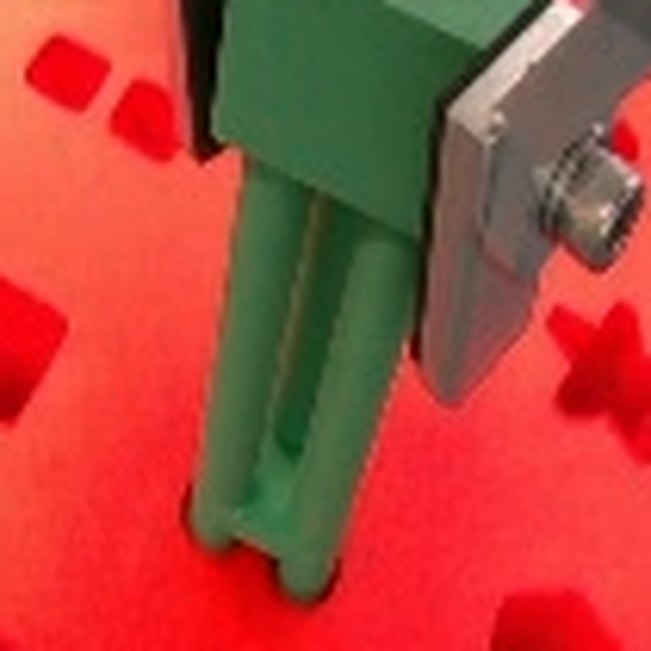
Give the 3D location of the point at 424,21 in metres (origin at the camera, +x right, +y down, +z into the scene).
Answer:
(0.013, -0.029, 0.126)

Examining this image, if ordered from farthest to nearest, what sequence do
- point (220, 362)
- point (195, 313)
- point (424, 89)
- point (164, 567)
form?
point (195, 313), point (164, 567), point (220, 362), point (424, 89)

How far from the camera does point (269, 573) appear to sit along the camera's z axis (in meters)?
0.198

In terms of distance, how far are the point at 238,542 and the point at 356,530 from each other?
26 millimetres

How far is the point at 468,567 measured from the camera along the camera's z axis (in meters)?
0.209

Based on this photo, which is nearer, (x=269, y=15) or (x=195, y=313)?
(x=269, y=15)

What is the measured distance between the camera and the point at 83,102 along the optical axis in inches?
10.64

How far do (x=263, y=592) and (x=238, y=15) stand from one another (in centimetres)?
9.5

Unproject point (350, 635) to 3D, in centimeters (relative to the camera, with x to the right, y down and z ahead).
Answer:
(0.5, 4.8, 19.5)

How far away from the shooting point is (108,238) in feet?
0.758

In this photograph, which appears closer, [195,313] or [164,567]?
[164,567]

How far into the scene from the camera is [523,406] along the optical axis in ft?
0.772

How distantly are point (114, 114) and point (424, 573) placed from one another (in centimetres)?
12.2

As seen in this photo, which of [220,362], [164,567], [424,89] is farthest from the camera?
[164,567]

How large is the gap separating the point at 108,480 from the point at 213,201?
6.7 cm

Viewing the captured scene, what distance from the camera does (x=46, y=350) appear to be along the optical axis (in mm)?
226

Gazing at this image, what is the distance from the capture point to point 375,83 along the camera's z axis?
131mm

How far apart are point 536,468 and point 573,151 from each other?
0.125m

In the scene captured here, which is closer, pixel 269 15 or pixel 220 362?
pixel 269 15

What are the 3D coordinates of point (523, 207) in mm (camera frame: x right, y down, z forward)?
(23, -10, 114)

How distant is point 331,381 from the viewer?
0.163m

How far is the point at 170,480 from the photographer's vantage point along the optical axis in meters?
0.203

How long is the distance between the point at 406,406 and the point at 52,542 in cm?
8.4
